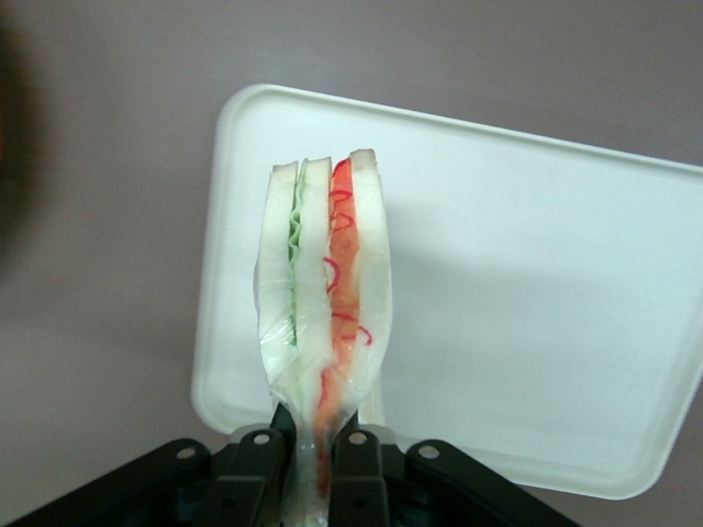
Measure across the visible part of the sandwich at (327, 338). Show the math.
Actual size ≈ 4.0 cm
Opposite edges: (259, 338), (388, 338)
Size in the image = 388 - 259 = 129 px
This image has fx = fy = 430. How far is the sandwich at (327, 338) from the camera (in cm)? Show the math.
Depth = focal length · actual size / size in the image = 430 · 4.0 / 129 = 13.3 cm
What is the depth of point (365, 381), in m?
0.128
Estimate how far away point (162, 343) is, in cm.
33.8
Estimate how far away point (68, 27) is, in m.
0.286
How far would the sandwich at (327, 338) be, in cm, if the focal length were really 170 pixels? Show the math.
Depth = focal length · actual size / size in the image = 170 · 4.0 / 129 = 5.3 cm
